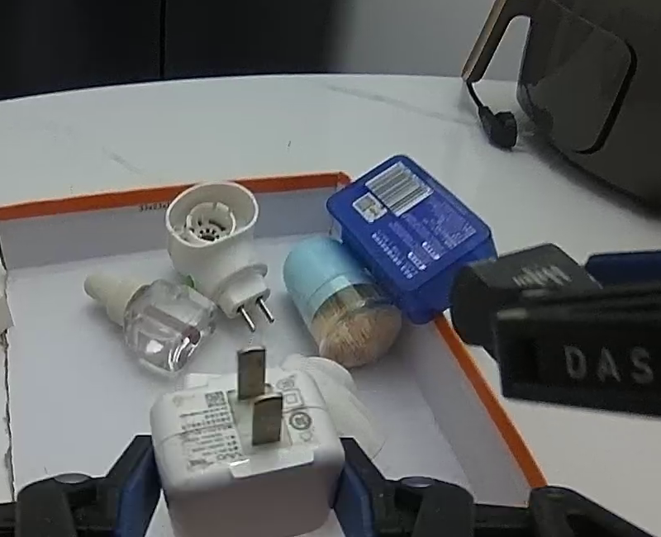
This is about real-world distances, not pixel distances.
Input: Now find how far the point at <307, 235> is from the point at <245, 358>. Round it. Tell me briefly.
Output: Around 30 cm.
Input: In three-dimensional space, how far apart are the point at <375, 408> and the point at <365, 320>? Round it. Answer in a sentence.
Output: They're about 5 cm apart.
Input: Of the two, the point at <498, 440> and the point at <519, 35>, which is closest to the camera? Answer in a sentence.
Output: The point at <498, 440> is the nearer one.
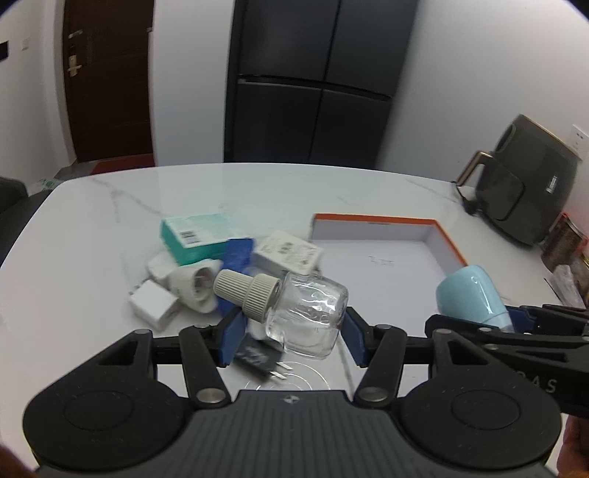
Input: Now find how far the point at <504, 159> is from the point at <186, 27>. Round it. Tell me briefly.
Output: Around 121 cm.
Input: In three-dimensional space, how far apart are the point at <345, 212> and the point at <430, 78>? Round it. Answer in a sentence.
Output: They're about 105 cm apart.
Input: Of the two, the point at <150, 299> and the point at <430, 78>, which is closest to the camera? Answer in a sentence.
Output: The point at <150, 299> is the nearer one.
